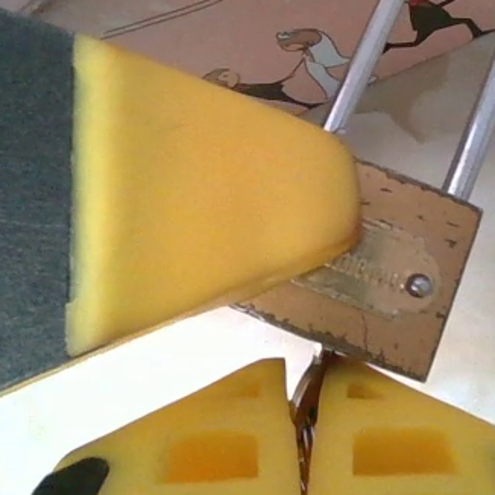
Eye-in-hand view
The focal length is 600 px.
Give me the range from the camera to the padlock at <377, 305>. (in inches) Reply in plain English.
The estimated depth of the padlock at <377, 305> from the camera is 3 inches.
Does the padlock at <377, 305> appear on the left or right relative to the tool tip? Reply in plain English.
To bring the tool in line with the padlock at <377, 305>, nudge it right.
